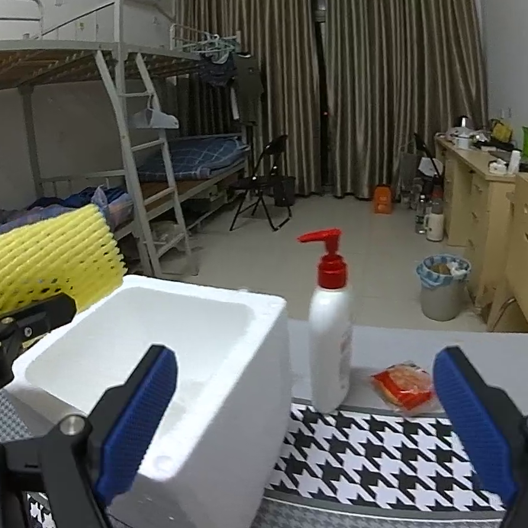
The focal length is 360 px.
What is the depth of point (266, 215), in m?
3.388
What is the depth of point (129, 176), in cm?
171.8
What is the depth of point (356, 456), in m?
0.314
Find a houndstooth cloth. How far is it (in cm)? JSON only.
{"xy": [363, 457], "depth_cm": 31.2}
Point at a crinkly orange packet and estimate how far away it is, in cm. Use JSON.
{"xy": [405, 383], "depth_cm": 37.5}
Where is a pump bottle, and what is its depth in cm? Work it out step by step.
Pixel: (331, 339)
Edge pixels: (308, 323), (352, 319)
Apparent size = √((352 − 308)² + (323 − 319)²) = 44 px
Actual size ≈ 4.2 cm
Distance = focal length × actual size / apparent size = 360 × 4.2 / 44 = 34.4 cm
